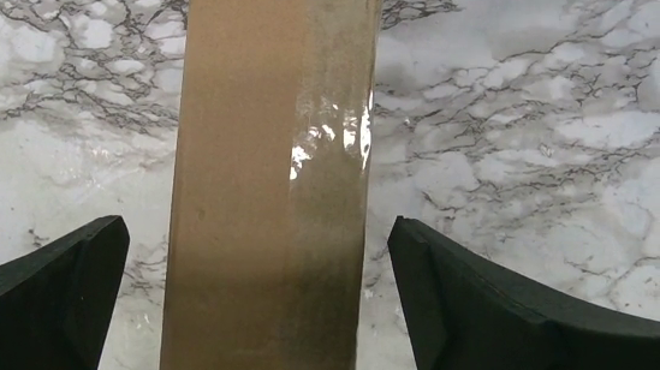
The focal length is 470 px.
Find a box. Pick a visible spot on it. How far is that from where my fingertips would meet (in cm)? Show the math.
Where the fingertips would meet: at (257, 230), depth ~ 14.9 cm
Box: at (268, 207), depth ~ 14.3 cm
Forward = object depth - fingertip depth = 14.3 - 14.9 = -0.6 cm
Right of the fingertips ~ 0.4 cm
Down from the fingertips ~ -0.8 cm
Straight-line distance = sqrt(forward**2 + right**2 + down**2) = sqrt((-0.6)**2 + 0.4**2 + (-0.8)**2) = 1.1 cm
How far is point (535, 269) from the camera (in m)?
0.328
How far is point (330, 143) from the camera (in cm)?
14.3
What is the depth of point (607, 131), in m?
0.330
